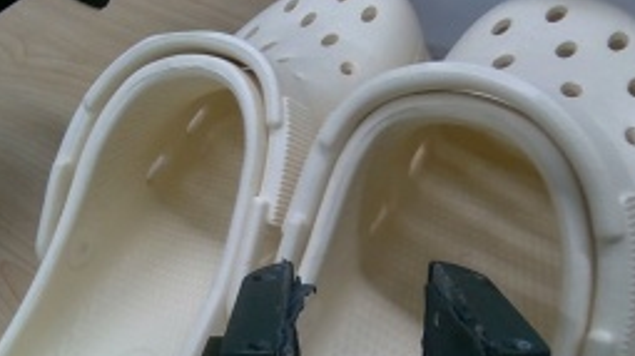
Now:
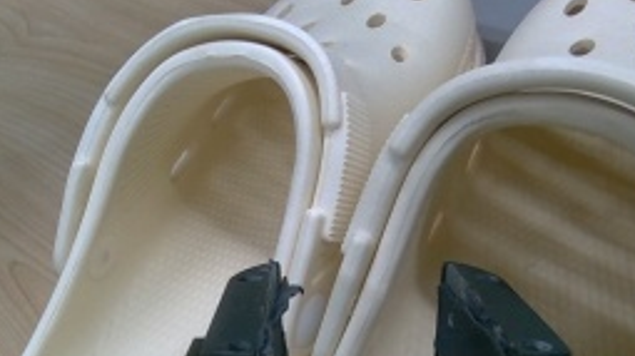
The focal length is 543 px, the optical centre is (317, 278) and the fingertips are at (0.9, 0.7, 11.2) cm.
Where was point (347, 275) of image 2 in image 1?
[285, 252]
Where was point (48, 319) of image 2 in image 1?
[28, 305]
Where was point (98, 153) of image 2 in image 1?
[77, 153]
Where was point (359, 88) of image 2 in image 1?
[305, 96]
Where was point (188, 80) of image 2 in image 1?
[156, 89]
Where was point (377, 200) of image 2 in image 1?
[309, 186]
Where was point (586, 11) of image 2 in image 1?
[510, 31]
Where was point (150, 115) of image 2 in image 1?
[123, 120]
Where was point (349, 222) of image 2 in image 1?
[288, 207]
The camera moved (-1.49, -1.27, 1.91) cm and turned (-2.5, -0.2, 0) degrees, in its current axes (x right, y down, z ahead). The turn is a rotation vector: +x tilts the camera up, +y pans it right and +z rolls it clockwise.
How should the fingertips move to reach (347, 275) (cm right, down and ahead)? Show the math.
In image 1: (285, 252)
Lens distortion: small
Corrected for the turn = (285, 252) rotated by (2.5, 0.2, 0) degrees = (287, 228)
Disparity in x = 287 - 347 = -60 px
Pixels from centre = 287 - 317 = -30 px
Depth = (focal length × move right - pixels from centre × move ahead) / disparity = (543 × (-1.49) - (-30) × 1.91) / (-60) = (-809.07 - (-57.3)) / (-60) = -751.77 / (-60) = 12.5 cm
Right of the camera = (x - centre x) × depth / focal length = (347 - 317) × 12.5 / 543 = 0.7 cm
Down from the camera = (y - centre y) × depth / focal length = (275 - 278) × 12.5 / 543 = -0.1 cm
Offset = (right, down, depth) - fingertips = (0.7, -0.1, 12.5) - (0.9, 0.7, 11.2) = (-0.2, -0.8, 1.3) cm
Between the fingers? maybe
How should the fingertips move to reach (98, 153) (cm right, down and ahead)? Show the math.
In image 1: (77, 153)
Lens distortion: small
Corrected for the turn = (77, 153) rotated by (2.5, 0.2, 0) degrees = (77, 128)
Disparity in y = 128 - 153 = -25 px
Pixels from centre = 128 - 278 = -150 px
Depth = (focal length × move down - pixels from centre × move ahead) / disparity = (543 × (-1.27) - (-150) × 1.91) / (-25) = (-689.61 - (-286.5)) / (-25) = -403.11 / (-25) = 16.1 cm
Right of the camera = (x - centre x) × depth / focal length = (98 - 317) × 16.1 / 543 = -6.5 cm
Down from the camera = (y - centre y) × depth / focal length = (153 - 278) × 16.1 / 543 = -3.7 cm
Offset = (right, down, depth) - fingertips = (-6.5, -3.7, 16.1) - (0.9, 0.7, 11.2) = (-7.4, -4.4, 4.9) cm
Between the fingers? no
